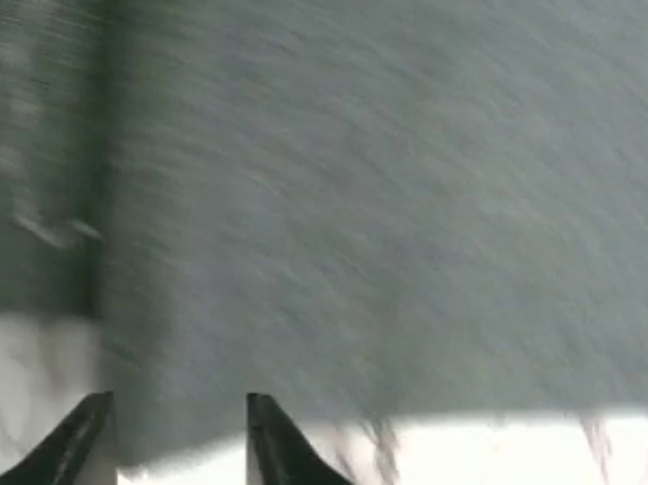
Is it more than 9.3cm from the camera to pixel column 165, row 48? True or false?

true

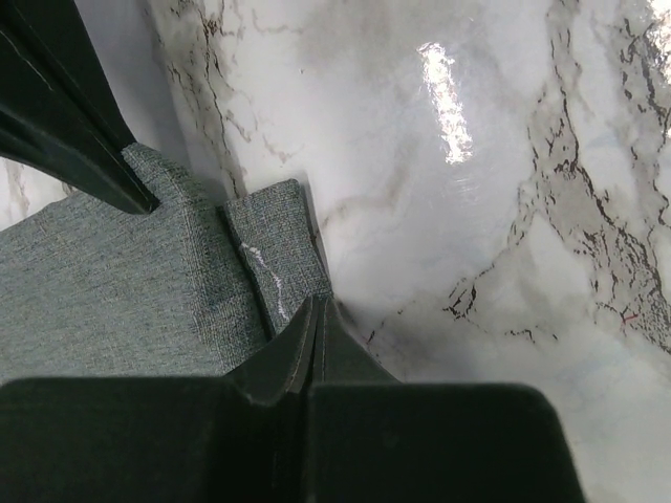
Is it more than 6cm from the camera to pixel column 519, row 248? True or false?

true

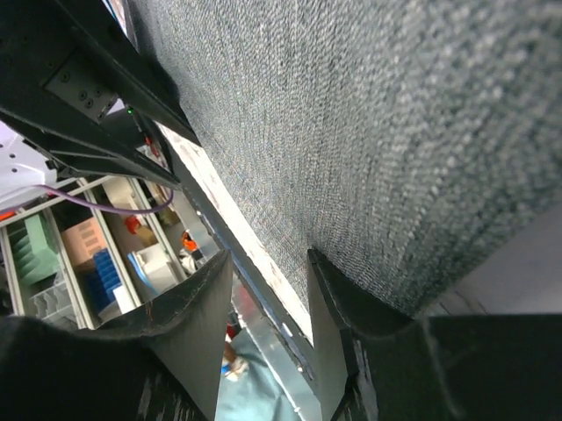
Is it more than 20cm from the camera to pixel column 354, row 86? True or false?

false

